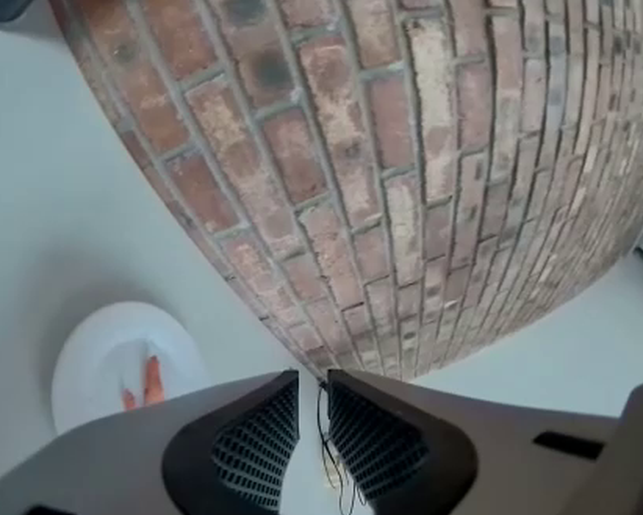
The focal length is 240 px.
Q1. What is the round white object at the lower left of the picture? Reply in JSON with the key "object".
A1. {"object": "plate"}

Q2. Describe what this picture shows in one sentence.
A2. A gripper with two black ridged fingers is over a white surface, with a white plate holding orange pieces at the left, a brick wall across the top and some thin dark cables beyond the fingertips.

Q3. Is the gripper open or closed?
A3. Slightly open

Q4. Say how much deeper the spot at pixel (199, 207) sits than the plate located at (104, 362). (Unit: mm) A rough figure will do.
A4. approximately 139 millimetres

